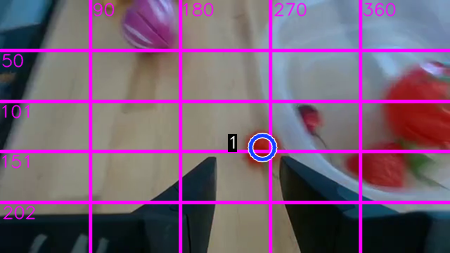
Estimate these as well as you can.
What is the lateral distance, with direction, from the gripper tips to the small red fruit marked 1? 1.3 cm to the right
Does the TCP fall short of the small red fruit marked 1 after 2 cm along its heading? Yes
